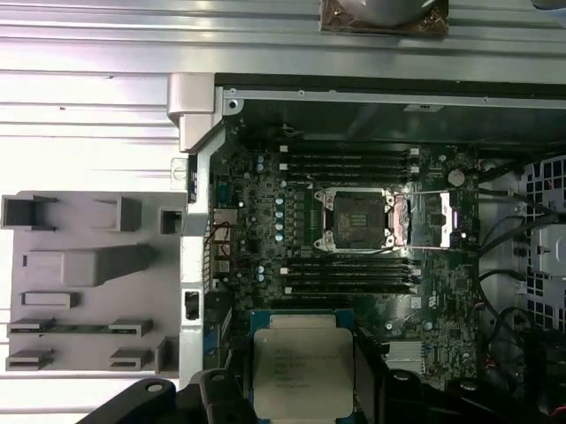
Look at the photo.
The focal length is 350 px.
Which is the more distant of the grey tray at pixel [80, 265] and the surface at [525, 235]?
The surface at [525, 235]
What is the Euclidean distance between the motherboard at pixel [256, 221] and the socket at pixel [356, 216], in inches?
4.5 inches
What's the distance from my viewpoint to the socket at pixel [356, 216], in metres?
0.402 metres
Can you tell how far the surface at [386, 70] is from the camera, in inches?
17.1 inches
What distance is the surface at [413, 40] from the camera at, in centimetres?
43.6 centimetres
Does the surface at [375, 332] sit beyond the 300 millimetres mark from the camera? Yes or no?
Yes
